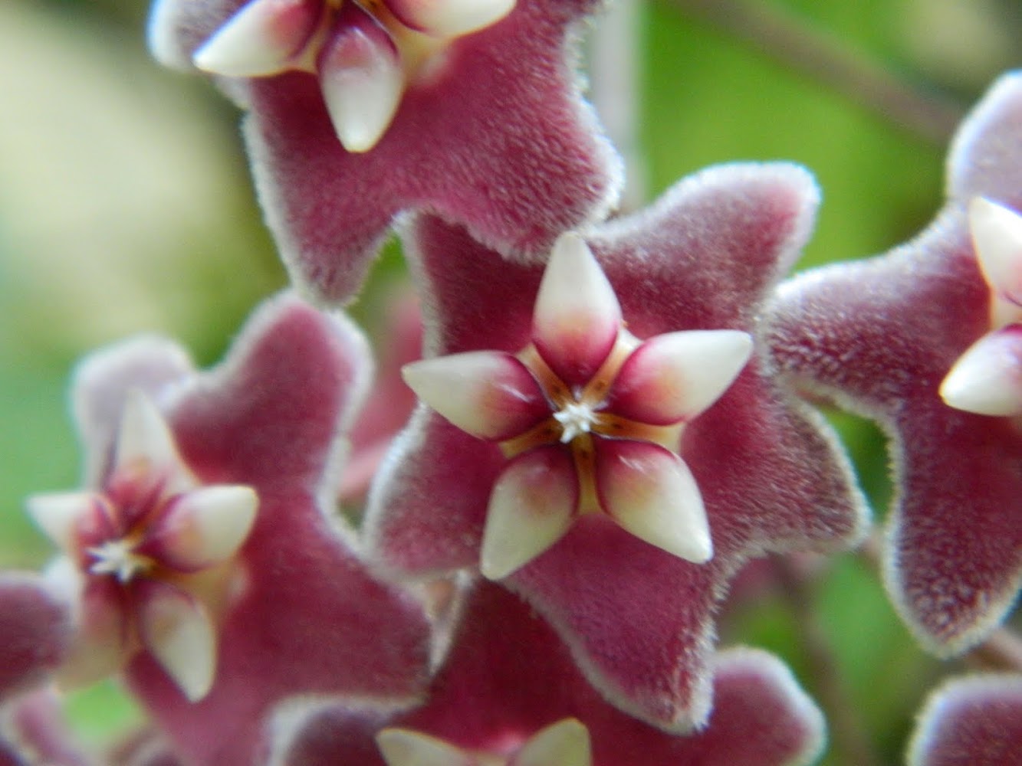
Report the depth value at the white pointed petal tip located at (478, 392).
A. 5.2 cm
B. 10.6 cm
A.
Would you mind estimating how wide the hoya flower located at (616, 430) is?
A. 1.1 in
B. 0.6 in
B.
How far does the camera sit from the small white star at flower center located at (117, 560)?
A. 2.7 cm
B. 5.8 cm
B.
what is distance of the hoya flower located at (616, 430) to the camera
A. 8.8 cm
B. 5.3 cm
B.
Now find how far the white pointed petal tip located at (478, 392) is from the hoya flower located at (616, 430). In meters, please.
0.004 m
